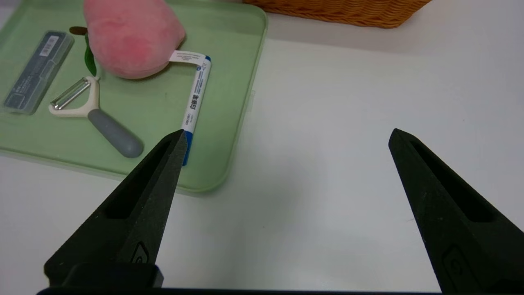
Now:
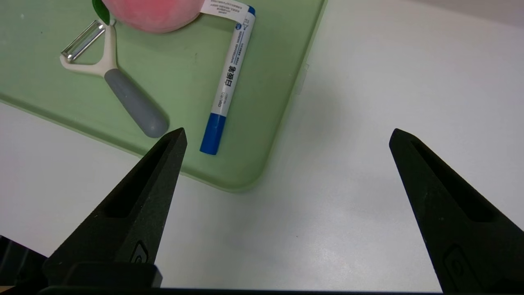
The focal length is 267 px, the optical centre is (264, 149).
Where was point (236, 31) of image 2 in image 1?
[197, 72]
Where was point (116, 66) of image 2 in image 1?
[98, 107]
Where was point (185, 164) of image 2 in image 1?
hidden
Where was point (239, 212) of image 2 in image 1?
[209, 212]
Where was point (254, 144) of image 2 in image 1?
[218, 152]
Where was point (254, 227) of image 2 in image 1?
[224, 223]
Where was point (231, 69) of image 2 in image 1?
[194, 96]
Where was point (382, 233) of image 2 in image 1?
[335, 208]
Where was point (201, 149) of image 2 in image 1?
hidden
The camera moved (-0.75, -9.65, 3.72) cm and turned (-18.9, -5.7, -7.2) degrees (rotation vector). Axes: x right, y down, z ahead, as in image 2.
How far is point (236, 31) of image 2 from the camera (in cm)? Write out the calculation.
In image 1: (197, 72)
Lens distortion: small
With the camera's turn undone = (197, 72) rotated by (18.9, 5.7, 7.2) degrees = (233, -43)
Parallax in y = -43 - 31 = -74 px
Pixels from centre = -43 - 149 = -192 px
Depth = (focal length · move down - pixels from centre · move ahead) / parallax = (267 · (-9.65) - (-192) · 3.72) / (-74) = (-2576.55 - (-714.24)) / (-74) = -1862.31 / (-74) = 25.2 cm
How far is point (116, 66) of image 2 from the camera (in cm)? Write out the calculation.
In image 1: (98, 107)
Lens distortion: small
With the camera's turn undone = (98, 107) rotated by (18.9, 5.7, 7.2) degrees = (127, -8)
Parallax in y = -8 - 66 = -74 px
Pixels from centre = -8 - 149 = -157 px
Depth = (focal length · move down - pixels from centre · move ahead) / parallax = (267 · (-9.65) - (-157) · 3.72) / (-74) = (-2576.55 - (-584.04)) / (-74) = -1992.51 / (-74) = 26.9 cm
